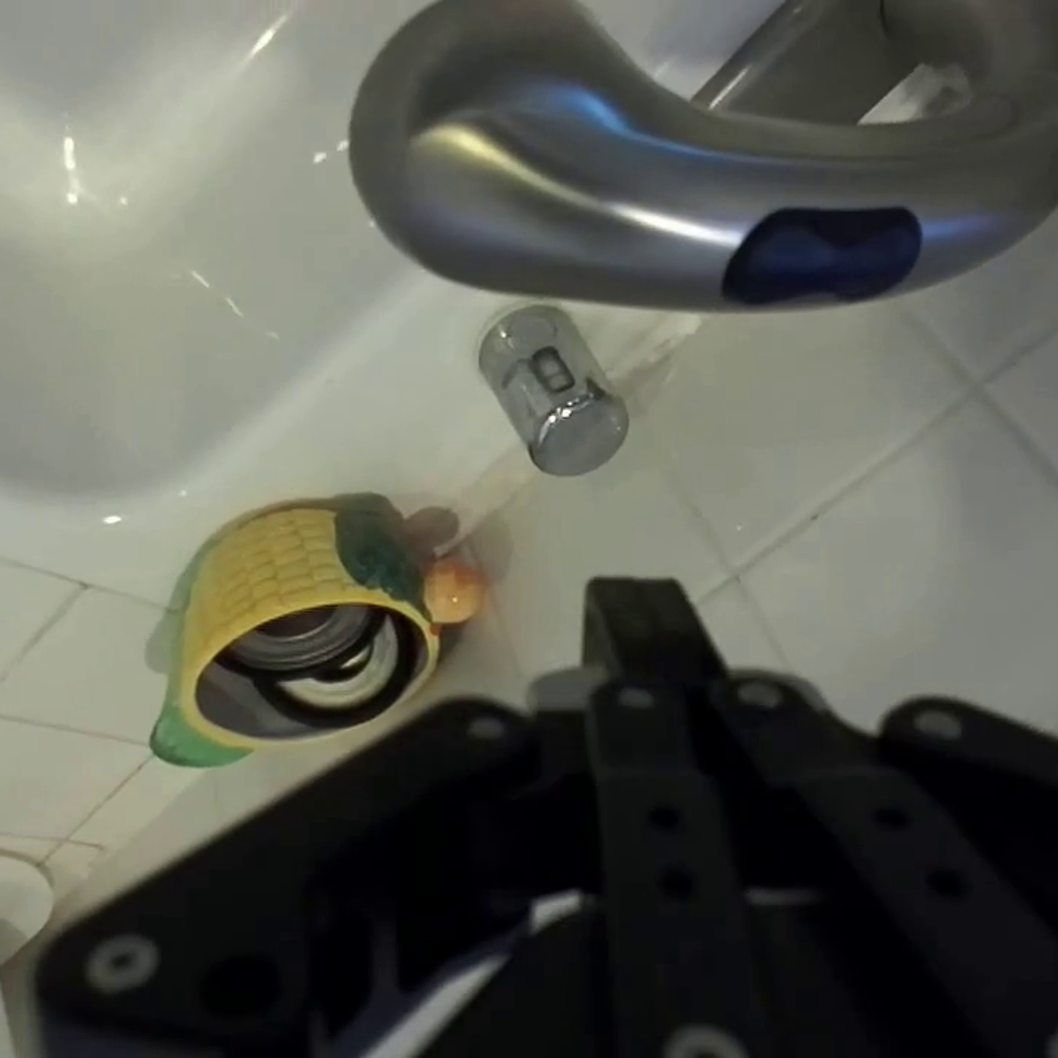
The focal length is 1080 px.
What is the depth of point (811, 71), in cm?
39.0
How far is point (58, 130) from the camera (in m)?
0.538
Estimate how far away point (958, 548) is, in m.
0.367
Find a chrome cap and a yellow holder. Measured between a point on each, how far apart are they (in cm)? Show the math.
Chrome cap: pixel (553, 390), depth ≈ 41.3 cm
Yellow holder: pixel (269, 572), depth ≈ 44.9 cm
Offset across the image ≈ 13.5 cm
Depth offset = 44.9 − 41.3 = 3.6 cm
Straight-line distance = √(offset across the image² + depth offset²) = √(13.5² + 3.6²) = 14.0 cm
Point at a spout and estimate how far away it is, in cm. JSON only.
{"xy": [591, 190], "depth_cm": 17.7}
